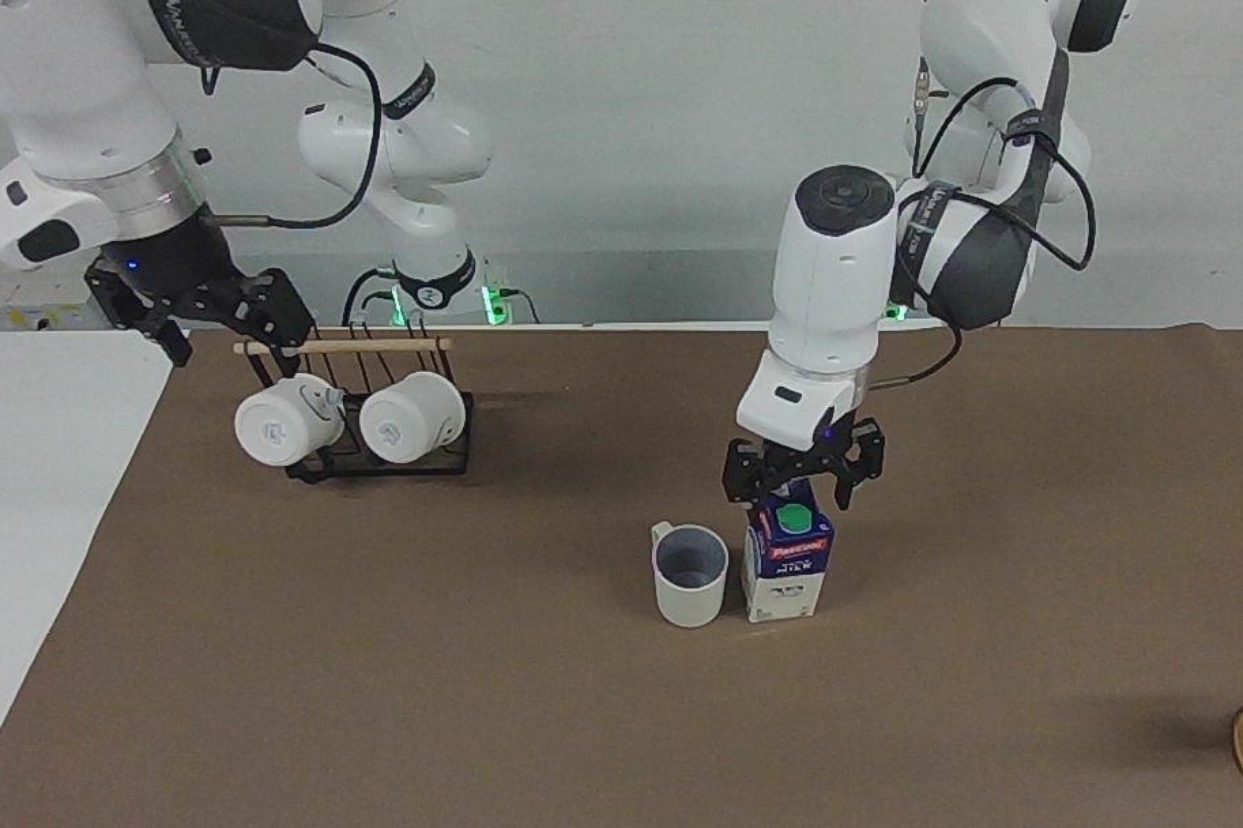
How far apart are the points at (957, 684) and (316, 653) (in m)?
0.716
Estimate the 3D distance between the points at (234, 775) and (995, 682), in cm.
81.4
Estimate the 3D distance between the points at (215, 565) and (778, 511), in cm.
68.0
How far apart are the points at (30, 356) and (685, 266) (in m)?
1.229
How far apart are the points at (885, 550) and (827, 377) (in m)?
0.432
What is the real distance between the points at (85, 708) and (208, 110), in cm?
120.1
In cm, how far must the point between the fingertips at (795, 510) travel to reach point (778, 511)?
2.2
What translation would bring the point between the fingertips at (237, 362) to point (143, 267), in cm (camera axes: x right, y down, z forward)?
1.4, -4.3, -13.9
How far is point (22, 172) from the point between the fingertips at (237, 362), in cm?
21.0
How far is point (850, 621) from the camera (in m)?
0.970
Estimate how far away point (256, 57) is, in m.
0.528
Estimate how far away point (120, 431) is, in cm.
111.0
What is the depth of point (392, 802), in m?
0.842
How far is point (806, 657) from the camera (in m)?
0.943
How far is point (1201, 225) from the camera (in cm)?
190.0
